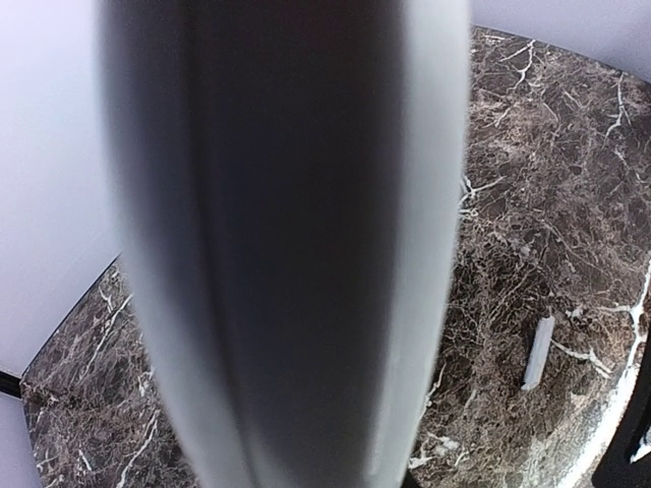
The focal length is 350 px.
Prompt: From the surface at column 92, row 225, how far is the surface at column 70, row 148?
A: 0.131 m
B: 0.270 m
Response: A

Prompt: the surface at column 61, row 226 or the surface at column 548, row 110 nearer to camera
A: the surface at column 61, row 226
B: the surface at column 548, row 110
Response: B

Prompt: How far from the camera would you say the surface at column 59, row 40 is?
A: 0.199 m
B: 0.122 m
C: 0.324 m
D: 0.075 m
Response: C

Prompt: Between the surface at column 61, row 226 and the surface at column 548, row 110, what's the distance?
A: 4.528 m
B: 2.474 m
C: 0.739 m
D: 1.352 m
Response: C

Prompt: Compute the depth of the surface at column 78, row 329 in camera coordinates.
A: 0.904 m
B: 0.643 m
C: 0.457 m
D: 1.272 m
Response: C

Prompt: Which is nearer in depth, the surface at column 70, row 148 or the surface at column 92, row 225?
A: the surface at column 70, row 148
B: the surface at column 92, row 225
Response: A

